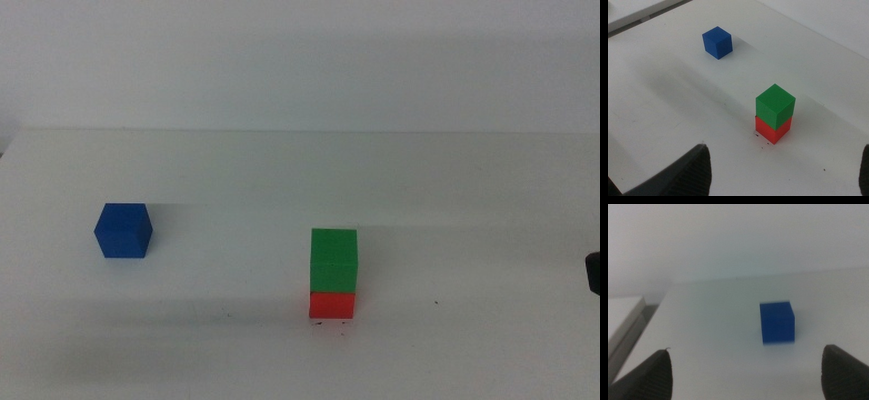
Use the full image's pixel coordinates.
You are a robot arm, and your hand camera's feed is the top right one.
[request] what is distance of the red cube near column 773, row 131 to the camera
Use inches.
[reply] 17.7 inches
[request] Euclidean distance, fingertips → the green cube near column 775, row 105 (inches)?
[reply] 11.4 inches
